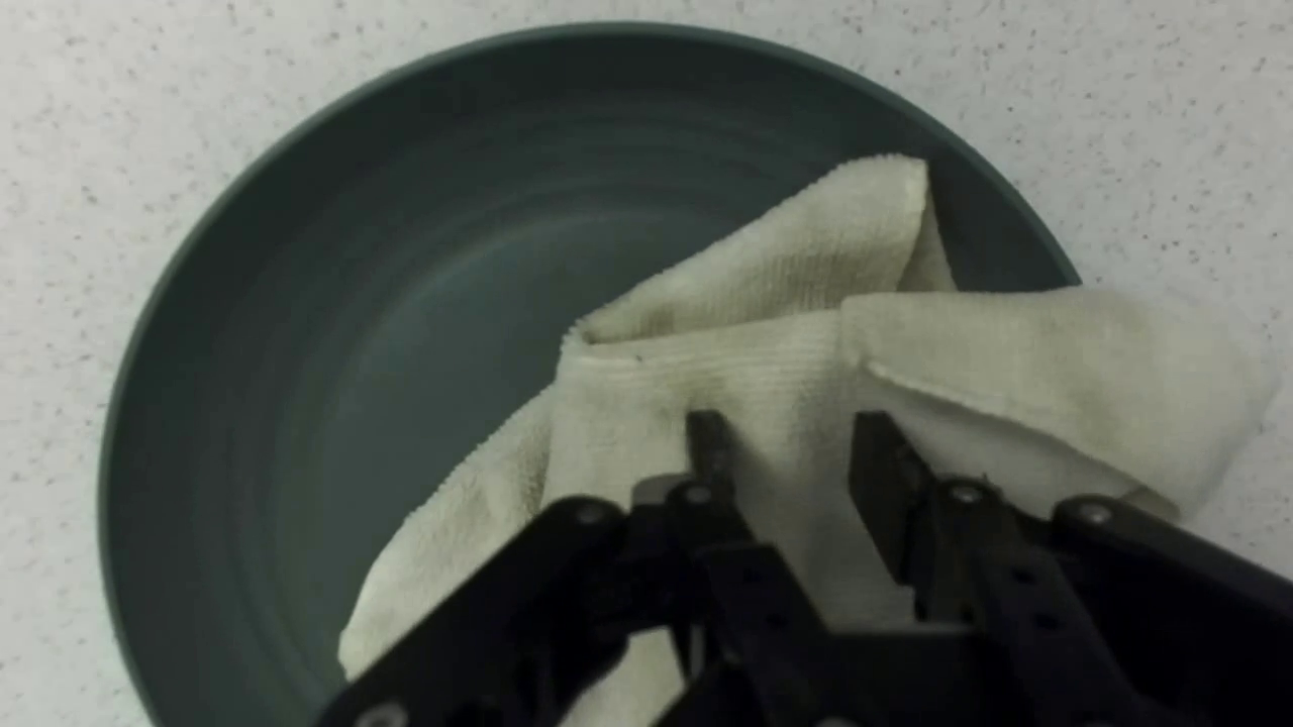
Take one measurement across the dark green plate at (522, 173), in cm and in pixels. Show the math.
True size ≈ 20.5 cm
Opposite edges: (102, 539), (883, 90)
Size in the image = √((883 − 102)² + (539 − 90)²) = 901 px
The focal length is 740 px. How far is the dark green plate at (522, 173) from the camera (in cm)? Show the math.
Depth = focal length × true size ÷ size in the image = 740 × 20.5 ÷ 901 = 16.8 cm
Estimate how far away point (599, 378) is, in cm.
16.9
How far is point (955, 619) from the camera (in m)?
0.107
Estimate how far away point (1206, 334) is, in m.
0.152
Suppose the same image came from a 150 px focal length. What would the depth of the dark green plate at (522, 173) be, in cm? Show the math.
Depth = focal length × true size ÷ size in the image = 150 × 20.5 ÷ 901 = 3.4 cm
